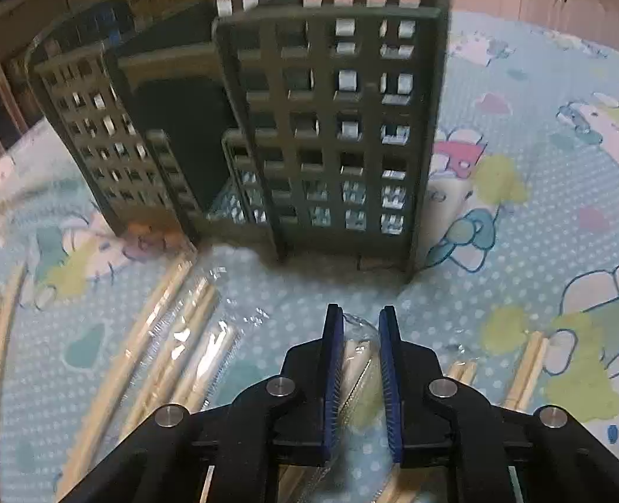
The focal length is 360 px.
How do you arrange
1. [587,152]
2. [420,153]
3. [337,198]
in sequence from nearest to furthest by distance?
[420,153] → [337,198] → [587,152]

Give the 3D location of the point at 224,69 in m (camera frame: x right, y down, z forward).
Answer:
(-0.026, -0.052, 0.093)

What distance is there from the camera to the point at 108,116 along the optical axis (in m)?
0.128

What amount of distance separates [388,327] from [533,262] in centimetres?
7.9

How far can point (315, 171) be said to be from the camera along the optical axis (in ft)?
0.401

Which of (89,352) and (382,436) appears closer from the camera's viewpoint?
(382,436)

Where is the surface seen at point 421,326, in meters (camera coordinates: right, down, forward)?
(0.042, 0.029, 0.130)

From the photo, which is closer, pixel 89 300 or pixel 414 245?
pixel 414 245

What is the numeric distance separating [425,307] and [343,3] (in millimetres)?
133

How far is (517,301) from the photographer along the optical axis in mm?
127

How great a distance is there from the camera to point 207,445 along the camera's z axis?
0.070 metres

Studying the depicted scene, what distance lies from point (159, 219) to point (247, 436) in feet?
0.452

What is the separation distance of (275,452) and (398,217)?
98 mm

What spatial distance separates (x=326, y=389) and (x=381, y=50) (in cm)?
8.7

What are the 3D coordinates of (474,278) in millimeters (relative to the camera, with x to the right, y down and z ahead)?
(66, 12, 136)

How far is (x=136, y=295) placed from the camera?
0.159 meters

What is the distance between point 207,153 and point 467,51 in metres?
0.282

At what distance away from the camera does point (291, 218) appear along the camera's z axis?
0.148 metres

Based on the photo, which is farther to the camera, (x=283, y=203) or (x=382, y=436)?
(x=283, y=203)

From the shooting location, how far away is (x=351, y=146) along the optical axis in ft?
0.357

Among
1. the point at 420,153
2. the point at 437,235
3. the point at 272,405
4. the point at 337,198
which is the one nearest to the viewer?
the point at 272,405

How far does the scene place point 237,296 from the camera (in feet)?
0.500

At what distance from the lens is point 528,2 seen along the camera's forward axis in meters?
0.938
